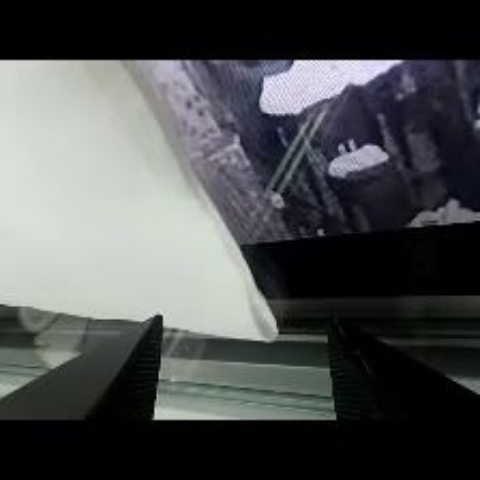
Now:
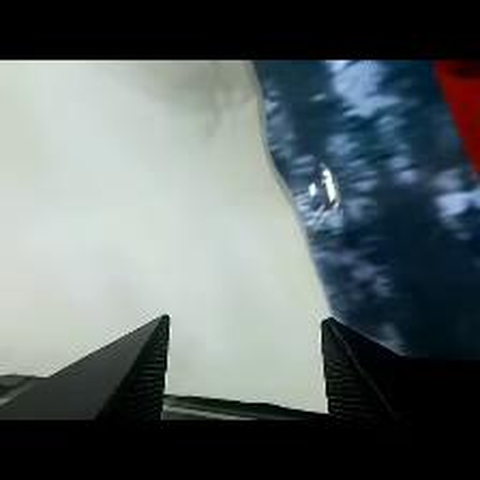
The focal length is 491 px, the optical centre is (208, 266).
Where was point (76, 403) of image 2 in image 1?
on the gripper
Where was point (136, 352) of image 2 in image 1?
on the gripper
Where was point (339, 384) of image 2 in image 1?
on the gripper
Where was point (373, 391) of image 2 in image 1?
on the gripper
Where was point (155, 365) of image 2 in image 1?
on the gripper
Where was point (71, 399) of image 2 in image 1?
on the gripper
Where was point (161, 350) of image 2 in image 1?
on the gripper
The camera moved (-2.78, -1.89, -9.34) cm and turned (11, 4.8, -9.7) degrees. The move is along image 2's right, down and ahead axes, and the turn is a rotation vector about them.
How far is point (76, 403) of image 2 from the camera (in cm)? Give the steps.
Same point in image 1: it moves with the camera, so can't triangulate
Depth by eye ≈ 10.8 cm
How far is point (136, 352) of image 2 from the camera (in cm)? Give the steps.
Same point in image 1: it moves with the camera, so can't triangulate
Depth by eye ≈ 13.8 cm
